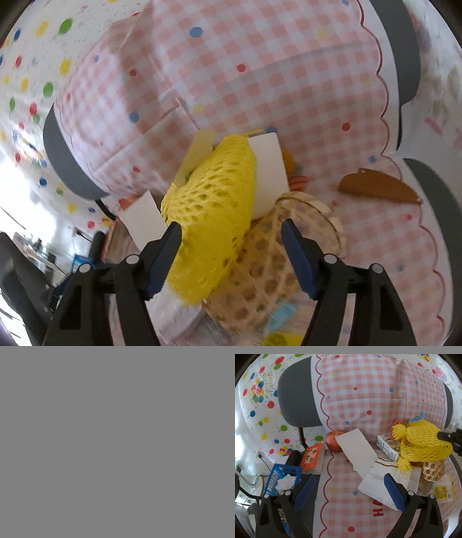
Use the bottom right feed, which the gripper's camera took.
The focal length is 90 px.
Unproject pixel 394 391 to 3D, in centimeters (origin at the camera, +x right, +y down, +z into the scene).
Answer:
(13.2, -17.1, 18.4)

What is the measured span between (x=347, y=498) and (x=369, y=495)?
2.01 inches

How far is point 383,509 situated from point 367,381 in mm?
319

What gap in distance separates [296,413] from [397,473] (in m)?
0.35

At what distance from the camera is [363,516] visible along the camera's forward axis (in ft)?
0.48

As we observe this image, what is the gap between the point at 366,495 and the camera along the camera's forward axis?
0.600ft

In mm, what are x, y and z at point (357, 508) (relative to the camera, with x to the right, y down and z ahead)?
(17, 130, 164)

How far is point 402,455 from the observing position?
19.1 centimetres

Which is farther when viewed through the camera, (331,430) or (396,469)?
(331,430)

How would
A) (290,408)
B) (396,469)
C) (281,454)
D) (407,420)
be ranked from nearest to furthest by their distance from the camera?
(396,469), (290,408), (407,420), (281,454)

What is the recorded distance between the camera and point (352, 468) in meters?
0.24

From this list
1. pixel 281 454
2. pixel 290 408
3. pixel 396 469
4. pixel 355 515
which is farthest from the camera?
pixel 281 454

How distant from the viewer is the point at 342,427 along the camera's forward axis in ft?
0.94

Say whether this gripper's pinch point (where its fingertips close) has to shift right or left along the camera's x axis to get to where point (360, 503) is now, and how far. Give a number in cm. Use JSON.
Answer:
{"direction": "right", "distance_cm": 2.5}

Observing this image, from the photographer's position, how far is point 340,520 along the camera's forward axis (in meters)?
0.14

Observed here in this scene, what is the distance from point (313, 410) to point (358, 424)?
5.97 inches

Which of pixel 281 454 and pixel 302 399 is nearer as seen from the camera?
pixel 302 399

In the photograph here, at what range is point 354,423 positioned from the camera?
270mm

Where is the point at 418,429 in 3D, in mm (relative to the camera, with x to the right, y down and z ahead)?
(183, -54, 172)

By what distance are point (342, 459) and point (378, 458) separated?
11.0cm

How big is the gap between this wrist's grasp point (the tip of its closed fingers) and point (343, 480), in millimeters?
102

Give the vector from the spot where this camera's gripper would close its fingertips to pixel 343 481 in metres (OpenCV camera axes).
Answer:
(-0.014, 0.046, 0.088)

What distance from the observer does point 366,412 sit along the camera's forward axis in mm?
235

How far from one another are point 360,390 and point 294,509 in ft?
0.88

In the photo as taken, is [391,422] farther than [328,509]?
Yes

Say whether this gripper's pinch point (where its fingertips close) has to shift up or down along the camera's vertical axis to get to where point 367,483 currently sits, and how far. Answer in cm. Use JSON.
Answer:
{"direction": "down", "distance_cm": 4.7}

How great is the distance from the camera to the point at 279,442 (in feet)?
1.45
